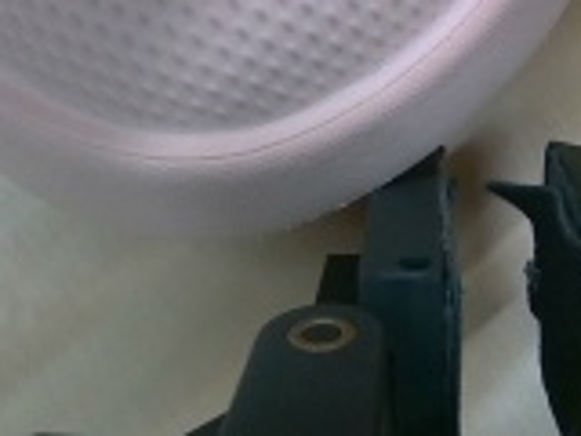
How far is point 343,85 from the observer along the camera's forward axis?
0.277 feet

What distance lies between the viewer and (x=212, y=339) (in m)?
0.12

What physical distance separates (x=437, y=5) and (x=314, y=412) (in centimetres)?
4.1

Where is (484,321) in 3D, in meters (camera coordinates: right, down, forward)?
(0.030, 0.016, 0.119)

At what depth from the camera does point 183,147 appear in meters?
0.09

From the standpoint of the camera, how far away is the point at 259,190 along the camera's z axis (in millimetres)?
85

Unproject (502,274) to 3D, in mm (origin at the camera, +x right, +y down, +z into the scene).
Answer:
(33, 9, 118)

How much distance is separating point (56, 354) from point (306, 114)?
0.196ft

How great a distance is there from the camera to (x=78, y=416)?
123mm

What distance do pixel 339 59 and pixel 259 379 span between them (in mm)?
36

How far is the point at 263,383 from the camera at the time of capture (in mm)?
68

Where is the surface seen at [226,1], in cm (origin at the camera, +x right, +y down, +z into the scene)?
(-0.6, -2.2, 8.4)

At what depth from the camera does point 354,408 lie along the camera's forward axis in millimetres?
64

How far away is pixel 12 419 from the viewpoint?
0.12 m

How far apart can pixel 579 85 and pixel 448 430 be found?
0.07m

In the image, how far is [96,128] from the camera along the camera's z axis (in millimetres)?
81

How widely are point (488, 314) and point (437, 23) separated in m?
0.06
